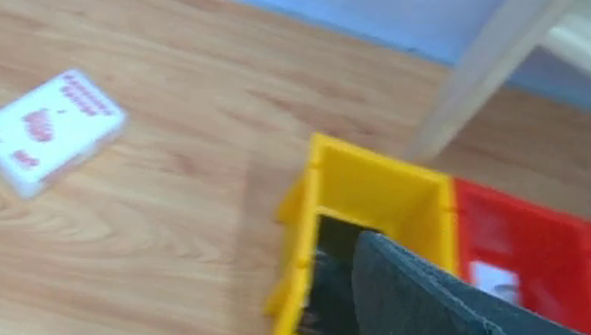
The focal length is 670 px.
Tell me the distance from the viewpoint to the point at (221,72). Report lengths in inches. 25.7 in.
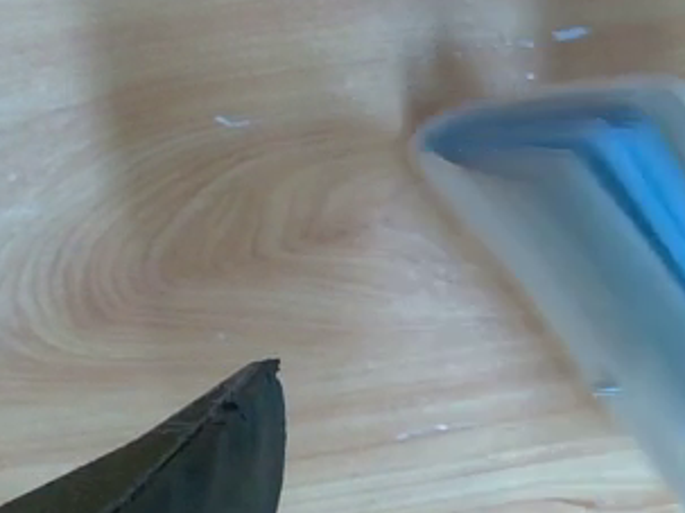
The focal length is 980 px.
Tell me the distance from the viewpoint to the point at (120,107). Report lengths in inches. 8.3 in.
